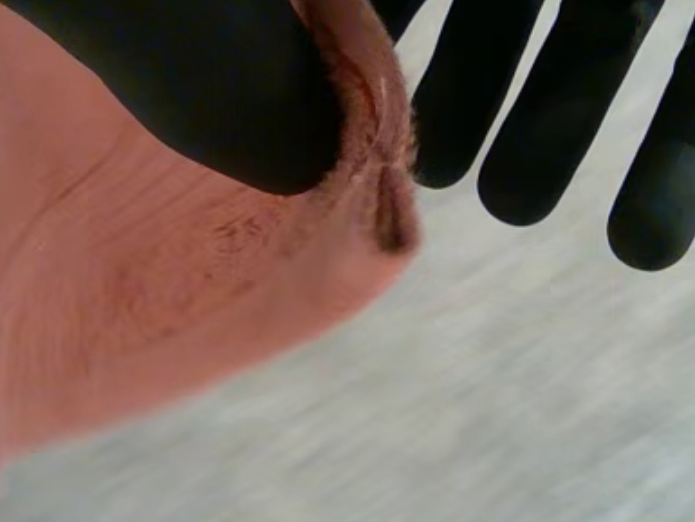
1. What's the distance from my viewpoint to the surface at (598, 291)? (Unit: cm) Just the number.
57.0
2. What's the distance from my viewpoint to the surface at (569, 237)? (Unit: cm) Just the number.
56.8
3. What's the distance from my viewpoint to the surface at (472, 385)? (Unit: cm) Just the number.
55.1
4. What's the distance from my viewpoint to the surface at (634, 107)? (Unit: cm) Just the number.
58.9
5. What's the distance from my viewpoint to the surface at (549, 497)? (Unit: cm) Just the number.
55.9
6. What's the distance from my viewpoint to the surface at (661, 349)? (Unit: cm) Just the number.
57.8
